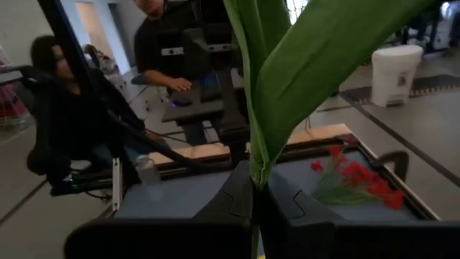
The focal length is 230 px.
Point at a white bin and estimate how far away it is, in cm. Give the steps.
Pixel: (397, 60)
Edge pixels: (396, 104), (397, 47)
Span in the image = √((397 − 396)² + (104 − 47)²) = 57 px
Real span ≈ 64.2 cm
Depth = focal length × real span ÷ span in the image = 230 × 64.2 ÷ 57 = 259.1 cm
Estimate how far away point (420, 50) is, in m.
2.417
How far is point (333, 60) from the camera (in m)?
0.072
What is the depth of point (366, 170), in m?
0.600
